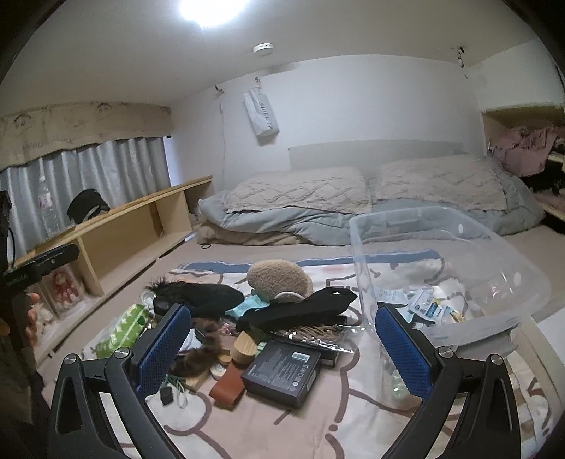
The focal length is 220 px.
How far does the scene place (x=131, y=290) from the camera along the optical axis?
0.663 m

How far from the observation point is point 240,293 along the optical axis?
526 millimetres

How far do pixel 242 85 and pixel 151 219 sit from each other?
1.030 meters

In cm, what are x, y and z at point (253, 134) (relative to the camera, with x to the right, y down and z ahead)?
(-19.6, -68.7, 124.7)

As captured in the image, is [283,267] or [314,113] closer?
[283,267]

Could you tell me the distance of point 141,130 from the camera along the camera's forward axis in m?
1.046

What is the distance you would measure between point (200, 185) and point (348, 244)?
1143mm

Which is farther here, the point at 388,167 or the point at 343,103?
the point at 343,103

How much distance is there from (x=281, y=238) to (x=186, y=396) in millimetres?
728

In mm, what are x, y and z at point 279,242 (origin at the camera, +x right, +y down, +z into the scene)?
(-20, -4, 944)

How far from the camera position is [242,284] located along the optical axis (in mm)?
635

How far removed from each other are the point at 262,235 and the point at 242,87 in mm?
994

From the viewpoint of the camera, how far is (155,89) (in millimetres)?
887

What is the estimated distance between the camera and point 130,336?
1.173ft

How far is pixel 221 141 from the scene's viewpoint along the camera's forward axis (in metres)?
1.304

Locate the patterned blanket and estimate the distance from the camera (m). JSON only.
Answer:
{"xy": [353, 399], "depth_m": 0.260}

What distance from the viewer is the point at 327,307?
37.8 centimetres

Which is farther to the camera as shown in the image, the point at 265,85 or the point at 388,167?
the point at 265,85
